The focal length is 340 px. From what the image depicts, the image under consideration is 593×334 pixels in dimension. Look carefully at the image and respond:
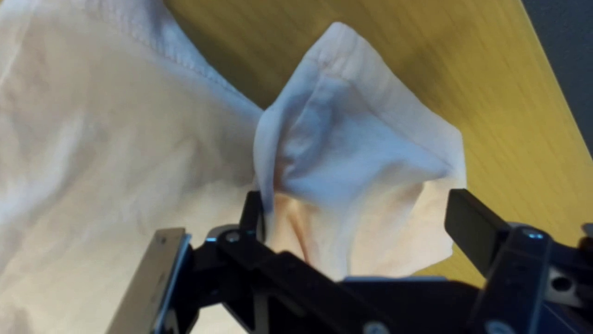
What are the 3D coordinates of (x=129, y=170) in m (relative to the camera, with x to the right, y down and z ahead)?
(-0.070, 0.001, 0.143)

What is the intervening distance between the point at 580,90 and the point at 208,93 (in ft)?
0.713

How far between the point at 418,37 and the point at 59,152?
159 millimetres

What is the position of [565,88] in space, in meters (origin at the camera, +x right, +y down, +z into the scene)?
(0.158, -0.046, 0.200)

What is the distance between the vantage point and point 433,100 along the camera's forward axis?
17.7 centimetres

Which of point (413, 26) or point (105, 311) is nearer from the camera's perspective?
point (413, 26)

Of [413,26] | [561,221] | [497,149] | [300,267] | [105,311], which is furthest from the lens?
[561,221]

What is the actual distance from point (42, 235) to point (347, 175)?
0.446 feet

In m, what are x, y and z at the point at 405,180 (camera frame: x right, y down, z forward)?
(0.056, 0.007, 0.174)

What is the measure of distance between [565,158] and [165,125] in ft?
0.838

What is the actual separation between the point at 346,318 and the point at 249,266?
0.112 feet

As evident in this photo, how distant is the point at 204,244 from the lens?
0.119 metres

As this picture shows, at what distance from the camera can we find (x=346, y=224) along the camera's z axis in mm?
172

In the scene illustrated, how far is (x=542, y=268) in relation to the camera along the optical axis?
0.301ft

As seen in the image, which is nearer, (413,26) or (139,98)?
(139,98)

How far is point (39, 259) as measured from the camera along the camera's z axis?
15.0cm

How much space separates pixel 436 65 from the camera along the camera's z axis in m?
0.167

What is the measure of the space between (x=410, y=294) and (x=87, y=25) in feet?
0.434

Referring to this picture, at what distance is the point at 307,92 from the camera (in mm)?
146

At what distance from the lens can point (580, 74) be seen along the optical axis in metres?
0.198

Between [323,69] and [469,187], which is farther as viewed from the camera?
[469,187]

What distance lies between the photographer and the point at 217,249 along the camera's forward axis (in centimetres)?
11.1

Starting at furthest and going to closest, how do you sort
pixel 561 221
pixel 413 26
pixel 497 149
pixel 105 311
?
pixel 561 221 > pixel 497 149 > pixel 105 311 > pixel 413 26
